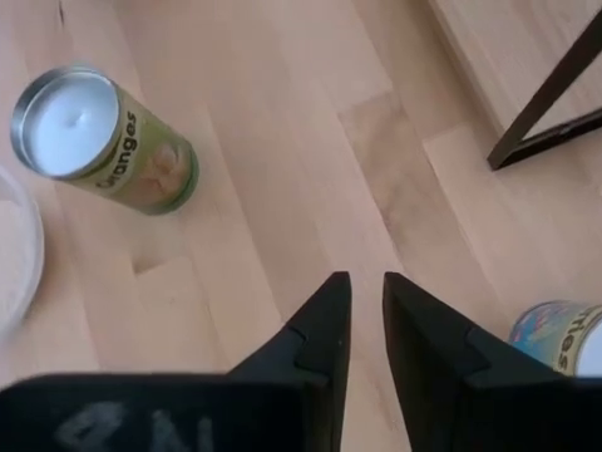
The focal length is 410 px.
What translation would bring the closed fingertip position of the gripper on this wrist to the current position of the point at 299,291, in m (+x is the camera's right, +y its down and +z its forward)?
(-0.020, 0.028, 0.179)

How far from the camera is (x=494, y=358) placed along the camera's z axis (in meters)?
0.06

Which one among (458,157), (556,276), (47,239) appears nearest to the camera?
(556,276)

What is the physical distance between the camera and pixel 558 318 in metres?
0.20

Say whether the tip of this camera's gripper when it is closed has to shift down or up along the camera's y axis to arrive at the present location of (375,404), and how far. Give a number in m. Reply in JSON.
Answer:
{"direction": "down", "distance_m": 0.099}

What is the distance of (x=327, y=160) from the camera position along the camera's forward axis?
0.989 feet

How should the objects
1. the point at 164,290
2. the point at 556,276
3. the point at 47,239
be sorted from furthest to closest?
the point at 47,239, the point at 164,290, the point at 556,276

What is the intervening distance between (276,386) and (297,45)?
1.091 ft

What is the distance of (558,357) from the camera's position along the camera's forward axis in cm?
17.6

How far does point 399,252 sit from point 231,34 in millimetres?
228

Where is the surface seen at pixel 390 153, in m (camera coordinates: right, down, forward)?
(0.066, -0.053, 0.292)

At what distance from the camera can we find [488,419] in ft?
0.16

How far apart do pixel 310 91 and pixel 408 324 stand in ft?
0.88

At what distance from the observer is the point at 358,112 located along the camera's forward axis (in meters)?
0.30

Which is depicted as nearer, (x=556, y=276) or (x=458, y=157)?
(x=556, y=276)

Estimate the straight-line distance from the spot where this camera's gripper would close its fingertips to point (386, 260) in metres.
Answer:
0.17

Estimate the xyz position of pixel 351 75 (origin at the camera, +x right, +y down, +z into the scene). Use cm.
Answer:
(4.0, -11.6, 31.1)

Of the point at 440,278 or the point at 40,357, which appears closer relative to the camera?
the point at 440,278

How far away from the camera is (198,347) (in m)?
0.29

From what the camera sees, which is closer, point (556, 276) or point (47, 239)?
point (556, 276)

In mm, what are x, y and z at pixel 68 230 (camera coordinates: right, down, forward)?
(-185, 3, 336)

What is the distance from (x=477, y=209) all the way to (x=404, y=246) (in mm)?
57

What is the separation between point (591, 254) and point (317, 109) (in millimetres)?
216

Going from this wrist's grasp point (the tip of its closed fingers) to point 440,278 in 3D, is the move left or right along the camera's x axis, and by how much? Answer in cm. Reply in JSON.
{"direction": "right", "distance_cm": 7.6}

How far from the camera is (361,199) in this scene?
0.29 meters

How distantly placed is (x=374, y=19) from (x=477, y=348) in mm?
314

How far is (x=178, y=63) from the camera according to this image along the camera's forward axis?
0.35 metres
